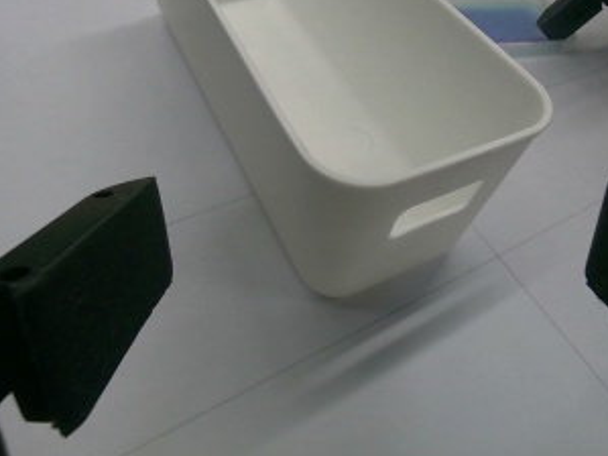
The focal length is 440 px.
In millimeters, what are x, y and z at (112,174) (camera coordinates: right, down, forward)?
(-102, -29, 249)

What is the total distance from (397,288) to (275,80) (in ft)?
0.535

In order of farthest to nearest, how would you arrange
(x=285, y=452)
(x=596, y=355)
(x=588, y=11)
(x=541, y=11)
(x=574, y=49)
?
1. (x=541, y=11)
2. (x=574, y=49)
3. (x=588, y=11)
4. (x=596, y=355)
5. (x=285, y=452)

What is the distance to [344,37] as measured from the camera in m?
0.277

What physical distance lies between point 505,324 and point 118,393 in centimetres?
17.4

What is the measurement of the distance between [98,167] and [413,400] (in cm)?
20.1

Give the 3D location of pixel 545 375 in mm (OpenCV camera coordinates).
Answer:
(111, 68, 190)

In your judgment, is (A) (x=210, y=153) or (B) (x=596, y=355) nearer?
(B) (x=596, y=355)

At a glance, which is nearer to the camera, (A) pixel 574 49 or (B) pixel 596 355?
(B) pixel 596 355

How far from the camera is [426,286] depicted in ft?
0.704

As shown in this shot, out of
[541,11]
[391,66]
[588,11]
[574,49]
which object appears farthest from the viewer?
[541,11]

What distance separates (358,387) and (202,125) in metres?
0.176

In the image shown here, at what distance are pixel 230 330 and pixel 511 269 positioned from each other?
14.4cm

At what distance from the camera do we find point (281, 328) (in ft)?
0.662

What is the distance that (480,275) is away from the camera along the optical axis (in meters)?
0.218

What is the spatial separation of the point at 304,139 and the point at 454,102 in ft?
0.315

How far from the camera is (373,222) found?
14.6 cm

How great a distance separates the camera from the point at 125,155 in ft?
0.842

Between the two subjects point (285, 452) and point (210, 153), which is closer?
point (285, 452)

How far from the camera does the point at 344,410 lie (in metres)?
0.182

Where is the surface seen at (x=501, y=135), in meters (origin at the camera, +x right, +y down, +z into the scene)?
(0.082, -0.039, 0.177)

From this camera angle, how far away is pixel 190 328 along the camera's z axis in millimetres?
202

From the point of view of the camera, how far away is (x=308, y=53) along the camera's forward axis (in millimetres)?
310
